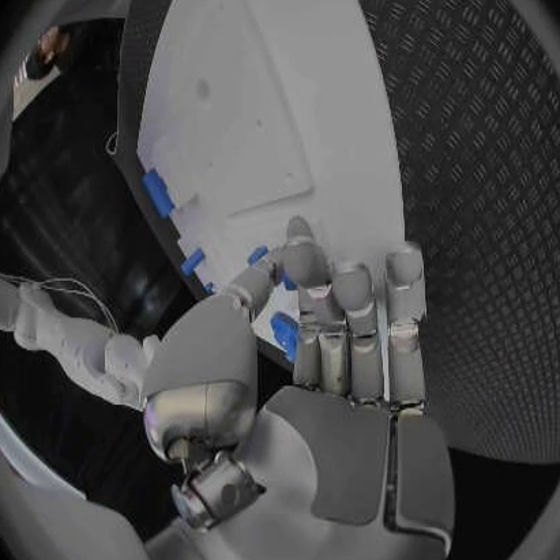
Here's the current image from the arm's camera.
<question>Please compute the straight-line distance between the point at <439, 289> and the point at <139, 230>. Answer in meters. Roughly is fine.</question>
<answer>approximately 0.75 m</answer>
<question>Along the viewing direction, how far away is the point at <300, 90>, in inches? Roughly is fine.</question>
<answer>approximately 3 in</answer>
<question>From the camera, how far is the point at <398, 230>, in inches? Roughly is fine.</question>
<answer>approximately 4 in</answer>
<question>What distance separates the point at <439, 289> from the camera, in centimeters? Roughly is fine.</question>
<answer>approximately 9 cm</answer>
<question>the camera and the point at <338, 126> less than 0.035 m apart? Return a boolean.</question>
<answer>false</answer>
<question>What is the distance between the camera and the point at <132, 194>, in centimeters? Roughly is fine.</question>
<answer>approximately 50 cm</answer>
